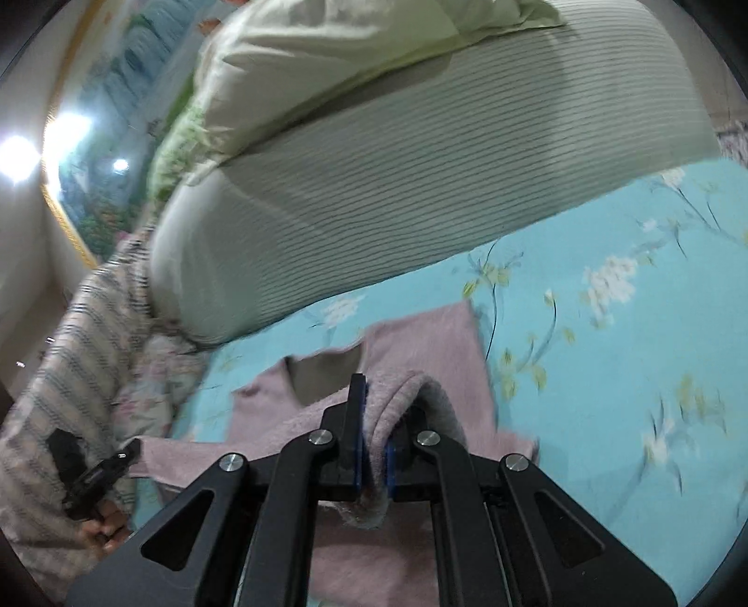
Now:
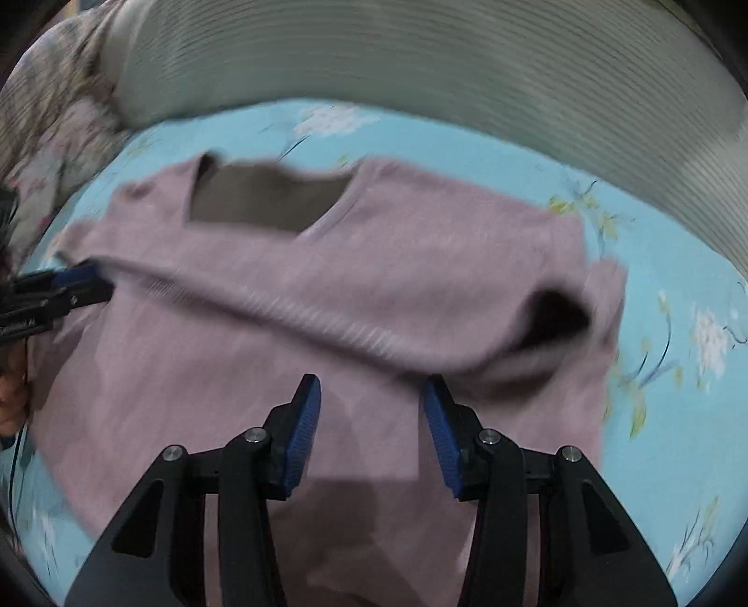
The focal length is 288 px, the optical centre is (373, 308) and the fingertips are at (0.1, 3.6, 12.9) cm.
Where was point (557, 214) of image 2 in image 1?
[466, 298]
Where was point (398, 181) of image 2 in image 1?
[385, 334]
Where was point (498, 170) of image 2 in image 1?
[432, 291]
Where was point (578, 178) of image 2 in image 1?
[479, 256]
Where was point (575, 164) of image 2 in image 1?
[479, 242]
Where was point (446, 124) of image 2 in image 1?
[401, 274]
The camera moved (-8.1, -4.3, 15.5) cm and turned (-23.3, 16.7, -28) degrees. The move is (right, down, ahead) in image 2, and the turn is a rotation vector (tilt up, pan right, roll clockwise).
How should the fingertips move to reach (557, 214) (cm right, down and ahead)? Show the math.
Same point in image 1: (466, 298)
Lens distortion: too large to triangulate
Depth ~ 15.1 cm
Right of the camera ~ 12.0 cm
Down from the camera ~ -6.1 cm
Offset = (right, down, depth) - fingertips = (12.0, -6.1, 15.1) - (0.1, 3.6, 12.9) = (11.9, -9.7, 2.2) cm
Between the fingers? no
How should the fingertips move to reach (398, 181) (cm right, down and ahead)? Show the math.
Same point in image 1: (385, 334)
Lens distortion: small
With the camera's turn undone = (385, 334) rotated by (23.3, -16.7, 28) degrees = (316, 198)
Disparity in x = 316 - 398 = -82 px
Pixels from centre = 316 - 373 = -57 px
Depth = (focal length * move right - pixels from centre * move ahead) / disparity = (288 * (-8.1) - (-57) * 15.5) / (-82) = (-2332.8 - (-883.5)) / (-82) = -1449.3 / (-82) = 17.7 cm
Right of the camera ~ 1.7 cm
Down from the camera ~ -8.4 cm
Offset = (right, down, depth) - fingertips = (1.7, -8.4, 17.7) - (0.1, 3.6, 12.9) = (1.6, -12.0, 4.8) cm
Between the fingers? no
